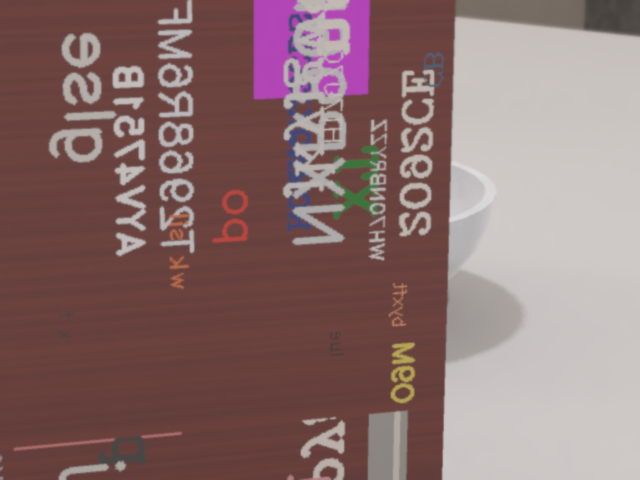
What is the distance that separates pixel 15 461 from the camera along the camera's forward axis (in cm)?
34.4

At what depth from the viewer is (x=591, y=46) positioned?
100.1cm

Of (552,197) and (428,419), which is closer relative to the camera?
(428,419)

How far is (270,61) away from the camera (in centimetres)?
33.8

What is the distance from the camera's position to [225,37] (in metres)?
0.334

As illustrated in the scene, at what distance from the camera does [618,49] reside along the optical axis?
0.993 metres

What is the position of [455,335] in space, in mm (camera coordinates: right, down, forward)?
(38, 27, 528)

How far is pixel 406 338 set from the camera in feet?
1.179

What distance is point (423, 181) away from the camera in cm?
35.2

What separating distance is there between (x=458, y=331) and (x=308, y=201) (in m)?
0.192

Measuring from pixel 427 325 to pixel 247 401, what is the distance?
0.122 feet

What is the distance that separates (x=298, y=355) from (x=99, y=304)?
0.039m

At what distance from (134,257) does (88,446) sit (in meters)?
0.036

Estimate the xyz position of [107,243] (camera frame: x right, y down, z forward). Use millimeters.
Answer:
(-38, 1, 338)

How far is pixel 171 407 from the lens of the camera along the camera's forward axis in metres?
0.350

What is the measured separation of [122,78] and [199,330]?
0.049 metres

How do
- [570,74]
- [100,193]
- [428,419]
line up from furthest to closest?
1. [570,74]
2. [428,419]
3. [100,193]

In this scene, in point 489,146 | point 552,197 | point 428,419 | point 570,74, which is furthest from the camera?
point 570,74

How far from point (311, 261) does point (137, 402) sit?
0.041 metres

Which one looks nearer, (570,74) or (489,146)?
(489,146)

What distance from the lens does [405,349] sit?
1.181 feet

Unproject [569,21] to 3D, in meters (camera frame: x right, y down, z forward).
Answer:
(0.695, -0.609, 5.291)
